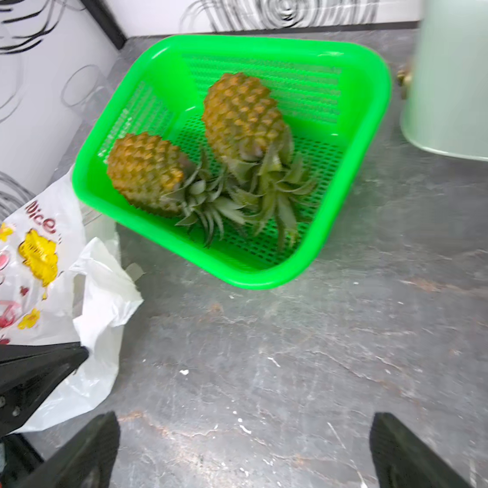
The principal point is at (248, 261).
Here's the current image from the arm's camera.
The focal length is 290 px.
Prompt: Relative to the point where the closed fingertips meet, find the position of the pineapple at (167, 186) along the camera axes x right, y down, z forward. Give the answer in inches.
Response: (-3.8, -5.4, 10.5)

